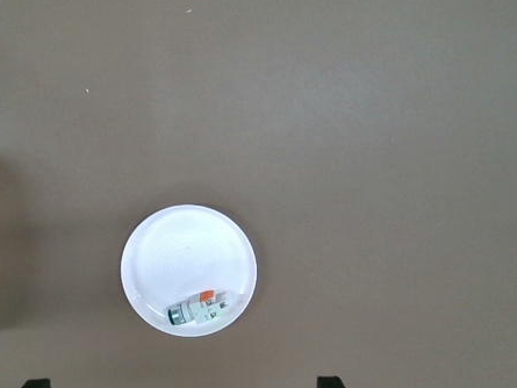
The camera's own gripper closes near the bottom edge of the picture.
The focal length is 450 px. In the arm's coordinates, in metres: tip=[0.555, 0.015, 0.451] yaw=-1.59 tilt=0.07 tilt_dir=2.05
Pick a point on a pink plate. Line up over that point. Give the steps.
Pink plate: pixel (178, 245)
Where the gripper would land: (223, 216)
Gap right in the image: about -0.061 m
Gap up in the image: about -0.040 m
Image right, in the arm's axes = (cos(yaw), sin(yaw)) = (cos(-1.59), sin(-1.59)) = (-0.019, -1.000)
Image up, in the arm's axes = (-sin(yaw), cos(yaw)) = (1.000, -0.019)
Move = gap right * image right + gap up * image up = -0.061 * (-0.019, -1.000) + (-0.040) * (1.000, -0.019) = (-0.039, 0.062) m
New position = tip + move = (0.555, 0.015) + (-0.039, 0.062) = (0.516, 0.077) m
Length of the move = sqrt((-0.039)^2 + 0.062^2) = 0.073 m
Lined up before moving (within 0.02 m)? 0.073 >= 0.02, so no
